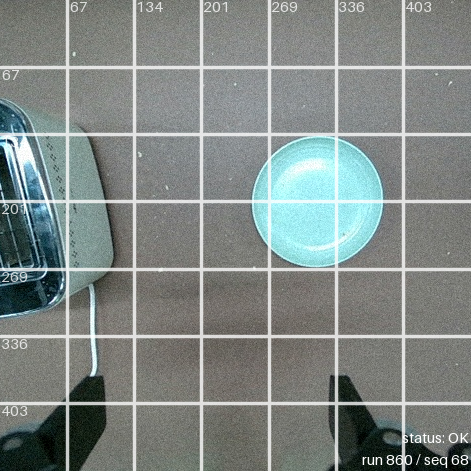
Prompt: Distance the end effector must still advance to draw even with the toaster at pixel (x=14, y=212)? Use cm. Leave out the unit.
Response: 28.1

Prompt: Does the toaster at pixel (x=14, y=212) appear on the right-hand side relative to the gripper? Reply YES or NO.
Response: NO.

